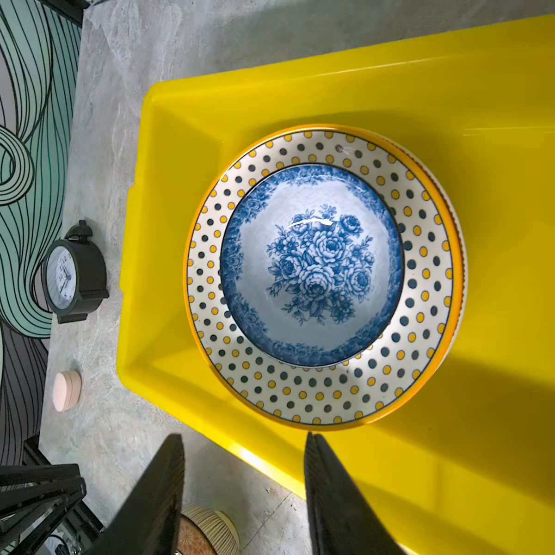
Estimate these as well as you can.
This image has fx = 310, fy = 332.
Question: If this photo were printed and then turned round through a full circle, which side would the clock be on, left or right?
1) right
2) left
Answer: 2)

Question: Should the gripper head left in the camera's view if it wants to get sideways closer to the clock?
1) yes
2) no
Answer: 1)

